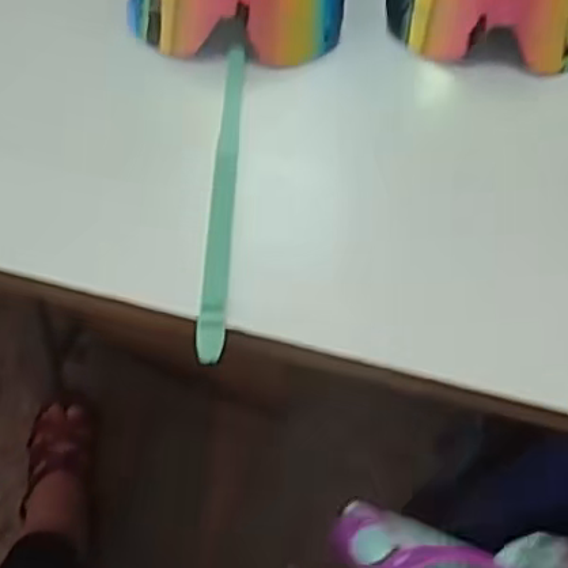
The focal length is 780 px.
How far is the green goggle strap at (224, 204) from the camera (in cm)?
40.1
